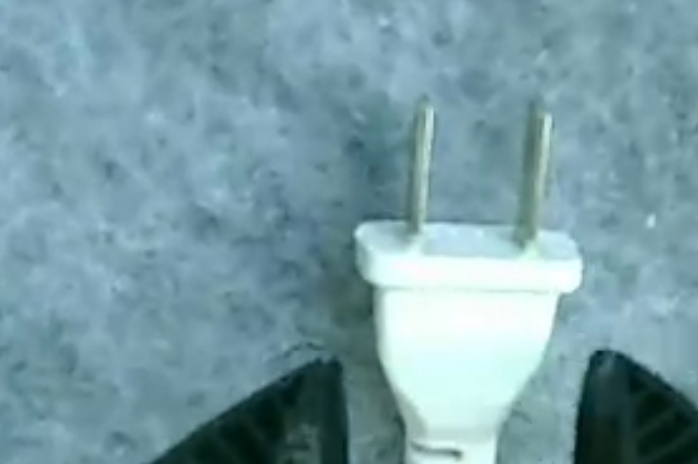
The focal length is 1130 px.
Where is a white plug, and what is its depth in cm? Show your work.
Location: (467, 293)
Opposite edges: (377, 344), (555, 313)
Size in pixels = sqrt((555 - 377)**2 + (344 - 313)**2) = 181 px
Real size ~ 1.9 cm
Depth = focal length * real size / size in pixels = 1130 * 1.9 / 181 = 11.9 cm
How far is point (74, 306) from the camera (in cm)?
12.9
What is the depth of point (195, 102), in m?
0.123
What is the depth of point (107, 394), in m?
0.132
